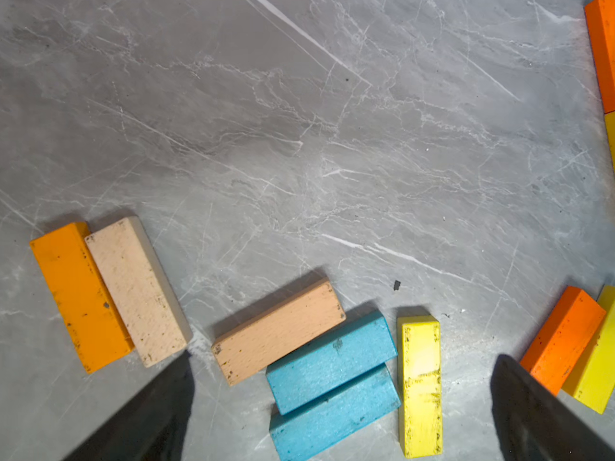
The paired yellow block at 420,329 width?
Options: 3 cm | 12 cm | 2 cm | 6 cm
3 cm
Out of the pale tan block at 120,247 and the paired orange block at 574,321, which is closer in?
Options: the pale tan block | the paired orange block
the pale tan block
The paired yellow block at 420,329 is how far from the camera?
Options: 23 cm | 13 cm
23 cm
